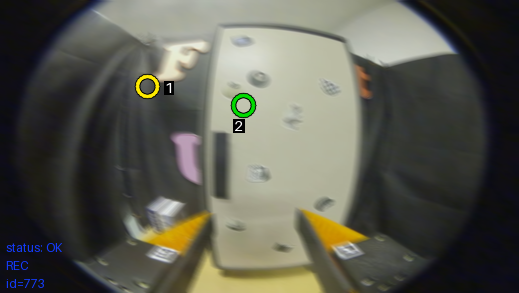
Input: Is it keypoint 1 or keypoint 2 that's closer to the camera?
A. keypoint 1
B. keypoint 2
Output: B. keypoint 2
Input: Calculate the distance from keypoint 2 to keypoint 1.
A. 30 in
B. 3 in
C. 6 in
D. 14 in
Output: A. 30 in
